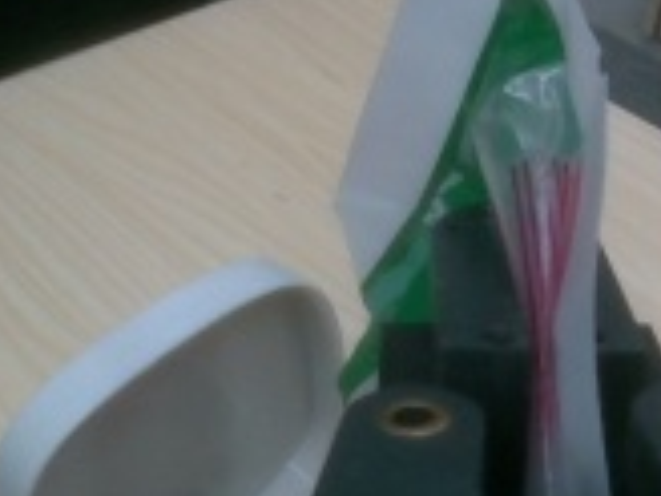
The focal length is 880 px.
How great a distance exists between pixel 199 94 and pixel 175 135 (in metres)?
0.039

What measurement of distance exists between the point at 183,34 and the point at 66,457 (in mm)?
454

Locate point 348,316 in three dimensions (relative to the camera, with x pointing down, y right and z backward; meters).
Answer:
(0.030, 0.009, -0.396)

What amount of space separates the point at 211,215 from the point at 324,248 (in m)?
0.061

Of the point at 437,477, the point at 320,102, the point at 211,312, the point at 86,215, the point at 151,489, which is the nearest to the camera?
the point at 437,477

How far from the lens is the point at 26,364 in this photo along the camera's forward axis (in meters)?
0.378

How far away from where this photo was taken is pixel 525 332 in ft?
0.268

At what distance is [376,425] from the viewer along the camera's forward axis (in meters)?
0.071

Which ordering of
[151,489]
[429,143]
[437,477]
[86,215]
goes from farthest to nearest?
[86,215]
[151,489]
[429,143]
[437,477]

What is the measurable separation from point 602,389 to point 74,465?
10.2 centimetres

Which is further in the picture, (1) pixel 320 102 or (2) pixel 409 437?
(1) pixel 320 102

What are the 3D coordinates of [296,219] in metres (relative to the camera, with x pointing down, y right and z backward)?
(-0.014, -0.016, -0.442)

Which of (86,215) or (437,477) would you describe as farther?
(86,215)

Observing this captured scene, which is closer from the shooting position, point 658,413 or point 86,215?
point 658,413

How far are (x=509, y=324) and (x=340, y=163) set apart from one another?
0.394 m

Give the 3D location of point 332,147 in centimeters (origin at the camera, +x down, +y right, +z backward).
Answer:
(-5.5, 0.2, -48.3)

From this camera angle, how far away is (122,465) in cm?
16.6

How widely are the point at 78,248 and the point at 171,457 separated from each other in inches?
10.52

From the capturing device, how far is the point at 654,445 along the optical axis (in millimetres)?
66

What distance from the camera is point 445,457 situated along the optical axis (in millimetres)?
66

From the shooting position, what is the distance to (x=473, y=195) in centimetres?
11.1

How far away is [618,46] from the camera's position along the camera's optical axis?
178.6cm

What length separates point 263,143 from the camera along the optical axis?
1.596ft
